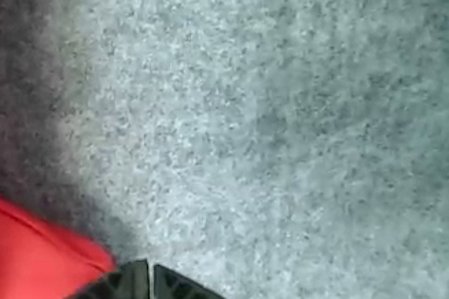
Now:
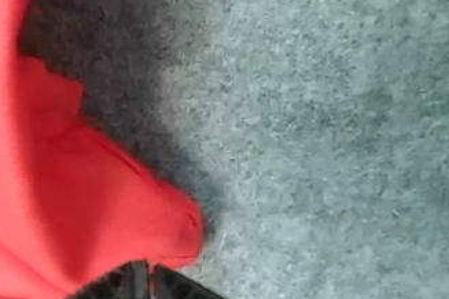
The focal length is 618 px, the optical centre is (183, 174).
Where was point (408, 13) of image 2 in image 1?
[288, 33]
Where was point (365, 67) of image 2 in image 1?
[254, 93]
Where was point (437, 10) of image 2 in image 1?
[315, 27]
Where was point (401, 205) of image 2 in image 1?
[311, 225]
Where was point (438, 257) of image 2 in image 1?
[355, 273]
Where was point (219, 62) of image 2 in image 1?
[111, 106]
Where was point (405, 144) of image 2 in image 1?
[306, 164]
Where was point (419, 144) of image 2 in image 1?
[319, 163]
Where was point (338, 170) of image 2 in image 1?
[244, 199]
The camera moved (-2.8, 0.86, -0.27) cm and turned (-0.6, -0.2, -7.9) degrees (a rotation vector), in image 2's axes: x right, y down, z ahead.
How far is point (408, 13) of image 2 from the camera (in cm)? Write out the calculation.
Same point in image 1: (288, 33)
Lens distortion: small
With the camera's turn undone = (288, 33) rotated by (0.6, 0.2, 7.9) degrees = (309, 42)
Shift in x = 309 - 408 = -99 px
Pixels from centre = 309 - 183 = 126 px
Depth = (focal length * move right - pixels from centre * move ahead) / shift = (618 * (-2.8) - 126 * (-0.27)) / (-99) = (-1730.4 - (-34.02)) / (-99) = -1696.38 / (-99) = 17.1 cm
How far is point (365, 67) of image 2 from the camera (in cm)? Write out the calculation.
Same point in image 1: (254, 93)
Lens distortion: small
With the camera's turn undone = (254, 93) rotated by (0.6, 0.2, 7.9) degrees = (267, 97)
Shift in x = 267 - 365 = -98 px
Pixels from centre = 267 - 183 = 84 px
Depth = (focal length * move right - pixels from centre * move ahead) / shift = (618 * (-2.8) - 84 * (-0.27)) / (-98) = (-1730.4 - (-22.68)) / (-98) = -1707.72 / (-98) = 17.4 cm
